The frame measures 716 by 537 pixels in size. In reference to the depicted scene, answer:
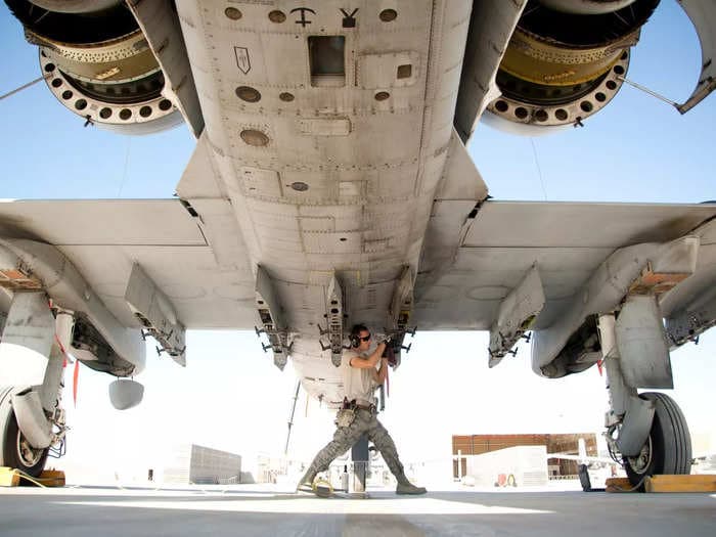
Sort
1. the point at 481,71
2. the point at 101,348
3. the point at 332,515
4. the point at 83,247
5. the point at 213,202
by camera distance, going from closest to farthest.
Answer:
the point at 332,515
the point at 481,71
the point at 213,202
the point at 83,247
the point at 101,348

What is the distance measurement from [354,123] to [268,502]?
383 centimetres

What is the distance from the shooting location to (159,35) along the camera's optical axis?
580 cm

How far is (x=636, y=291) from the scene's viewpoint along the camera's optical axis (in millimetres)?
9852

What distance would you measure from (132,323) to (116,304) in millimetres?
1149

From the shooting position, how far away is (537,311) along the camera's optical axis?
10078mm

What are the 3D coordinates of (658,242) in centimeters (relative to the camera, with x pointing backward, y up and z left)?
(-974, 45, -528)

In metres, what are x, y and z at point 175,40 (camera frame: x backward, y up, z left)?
(-6.09, 2.51, 2.01)

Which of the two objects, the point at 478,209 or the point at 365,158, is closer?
the point at 365,158

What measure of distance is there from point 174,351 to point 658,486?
9440 mm

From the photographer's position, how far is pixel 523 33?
7602 mm

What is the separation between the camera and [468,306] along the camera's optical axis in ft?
40.1

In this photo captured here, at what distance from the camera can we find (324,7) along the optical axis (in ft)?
15.5

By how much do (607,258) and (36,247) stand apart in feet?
34.2

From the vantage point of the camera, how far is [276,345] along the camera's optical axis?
398 inches

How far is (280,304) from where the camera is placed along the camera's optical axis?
9.37m

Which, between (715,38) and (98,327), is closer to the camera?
(715,38)

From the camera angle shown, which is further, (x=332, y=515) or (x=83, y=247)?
(x=83, y=247)

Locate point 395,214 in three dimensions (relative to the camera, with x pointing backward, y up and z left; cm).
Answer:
(-723, 71, -49)

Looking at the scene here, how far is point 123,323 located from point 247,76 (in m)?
9.11

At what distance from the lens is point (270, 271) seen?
27.7 ft

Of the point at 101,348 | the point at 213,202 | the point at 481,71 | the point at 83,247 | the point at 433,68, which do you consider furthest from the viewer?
the point at 101,348

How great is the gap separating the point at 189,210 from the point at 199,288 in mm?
3237
